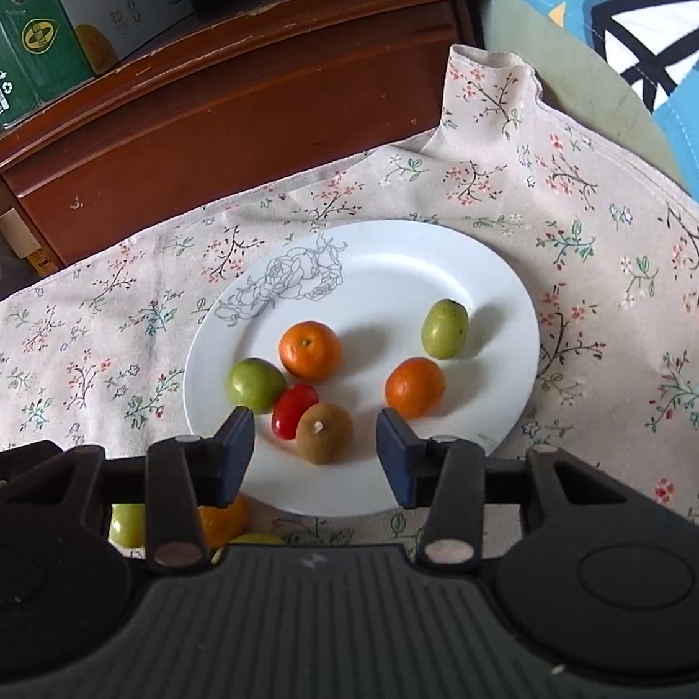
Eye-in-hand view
### Could a parallel gripper set to 1.3 centimetres close around the brown fruit at 324,436?
no

